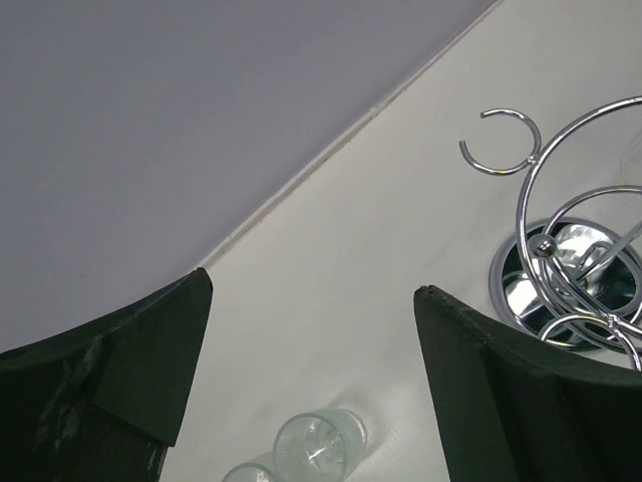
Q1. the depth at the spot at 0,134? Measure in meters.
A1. about 0.28 meters

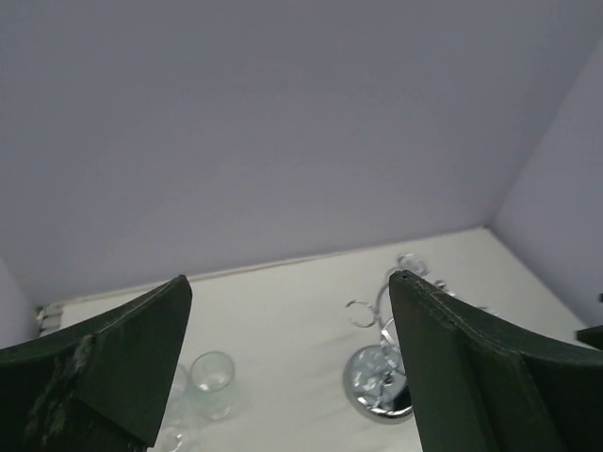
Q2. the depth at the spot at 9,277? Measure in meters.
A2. about 0.66 meters

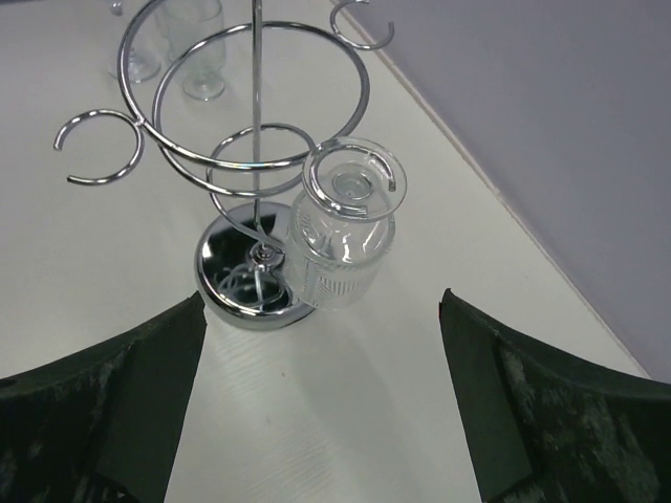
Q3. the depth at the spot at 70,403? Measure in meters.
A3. about 0.08 meters

